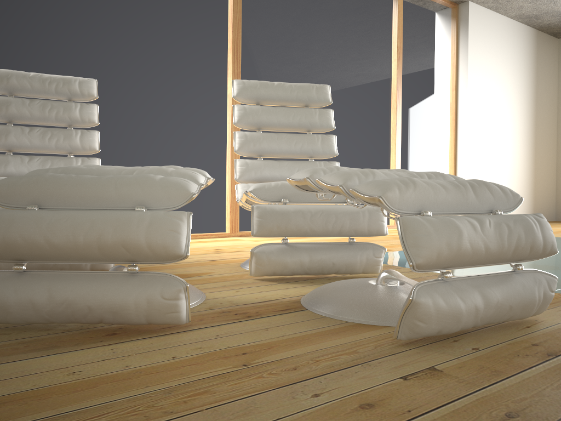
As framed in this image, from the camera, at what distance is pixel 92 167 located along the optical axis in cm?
151

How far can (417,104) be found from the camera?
5020 mm

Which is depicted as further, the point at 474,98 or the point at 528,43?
the point at 528,43

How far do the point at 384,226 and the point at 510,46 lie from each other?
192 inches

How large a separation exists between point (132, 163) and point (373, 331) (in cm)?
242

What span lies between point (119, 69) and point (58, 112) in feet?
2.57

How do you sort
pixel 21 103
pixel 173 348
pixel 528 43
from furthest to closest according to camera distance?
pixel 528 43 > pixel 21 103 > pixel 173 348

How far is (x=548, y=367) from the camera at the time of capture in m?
1.00

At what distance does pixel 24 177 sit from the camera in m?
1.31

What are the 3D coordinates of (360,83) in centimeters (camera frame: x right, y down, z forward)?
(75, -104, 452)

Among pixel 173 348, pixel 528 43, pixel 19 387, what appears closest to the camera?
pixel 19 387

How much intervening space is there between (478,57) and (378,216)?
4215 millimetres

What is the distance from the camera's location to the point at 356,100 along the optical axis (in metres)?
4.50

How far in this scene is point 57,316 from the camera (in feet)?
3.88

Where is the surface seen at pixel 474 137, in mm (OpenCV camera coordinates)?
(2154, -649, 5385)

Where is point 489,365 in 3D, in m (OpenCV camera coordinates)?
(0.43, 0.35, 1.01)

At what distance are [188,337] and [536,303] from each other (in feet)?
2.97

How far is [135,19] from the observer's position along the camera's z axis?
3244 mm

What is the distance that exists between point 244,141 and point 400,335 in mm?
1597

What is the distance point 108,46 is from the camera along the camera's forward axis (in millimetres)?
3143

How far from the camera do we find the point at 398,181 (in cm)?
124

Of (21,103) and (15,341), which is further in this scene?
(21,103)

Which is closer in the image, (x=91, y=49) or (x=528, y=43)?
(x=91, y=49)
